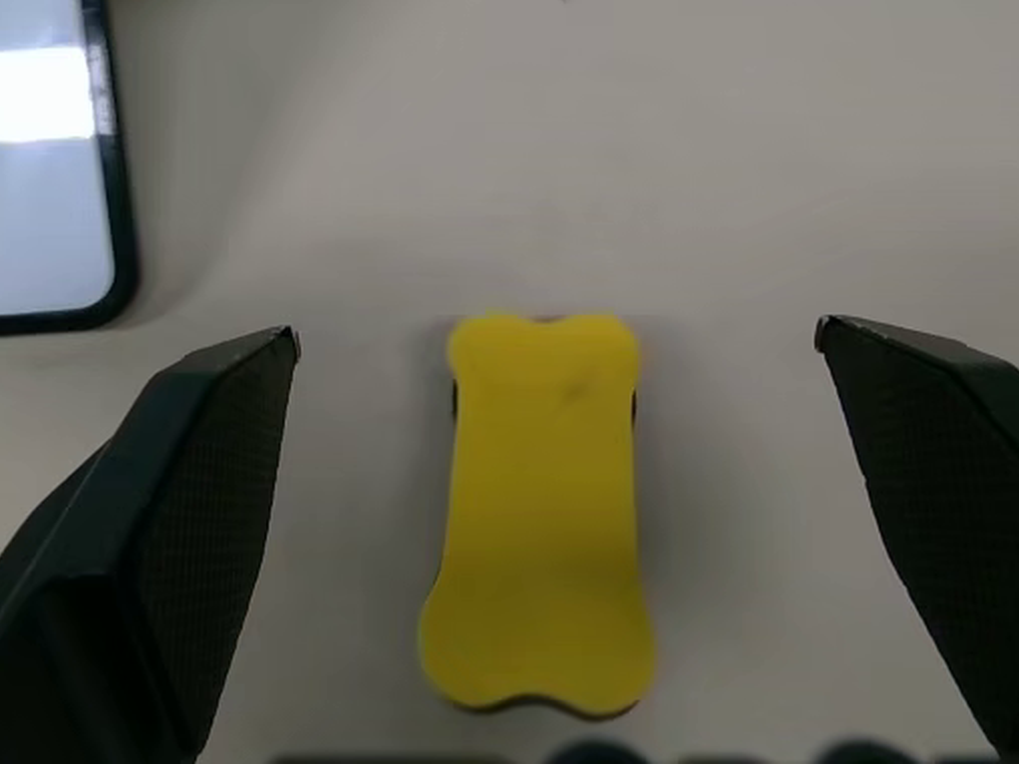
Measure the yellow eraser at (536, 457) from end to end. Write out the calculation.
Actual size ≈ 6.0 cm
Edge pixels: (536, 321), (536, 698)
Size in pixels = 698 - 321 = 377 px
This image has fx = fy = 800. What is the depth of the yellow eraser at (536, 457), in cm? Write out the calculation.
Depth = focal length × actual size / size in pixels = 800 × 6.0 / 377 = 12.7 cm
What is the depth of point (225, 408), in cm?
7.7
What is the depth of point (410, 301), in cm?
15.6
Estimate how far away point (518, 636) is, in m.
0.12
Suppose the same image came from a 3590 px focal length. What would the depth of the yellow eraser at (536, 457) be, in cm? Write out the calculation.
Depth = focal length × actual size / size in pixels = 3590 × 6.0 / 377 = 57.1 cm
